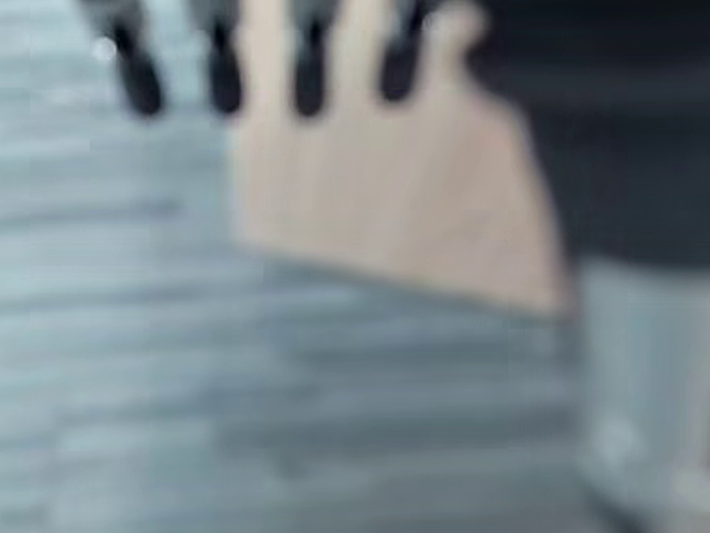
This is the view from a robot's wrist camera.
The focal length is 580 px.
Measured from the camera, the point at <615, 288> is 0.105 m away.
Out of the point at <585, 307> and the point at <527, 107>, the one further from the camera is the point at <585, 307>.
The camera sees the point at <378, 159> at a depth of 0.434 m.
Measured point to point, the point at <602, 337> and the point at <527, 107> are 0.054 m apart.
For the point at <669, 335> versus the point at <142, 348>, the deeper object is the point at <142, 348>.
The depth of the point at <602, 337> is 0.112 m.
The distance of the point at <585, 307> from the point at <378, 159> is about 0.335 m.
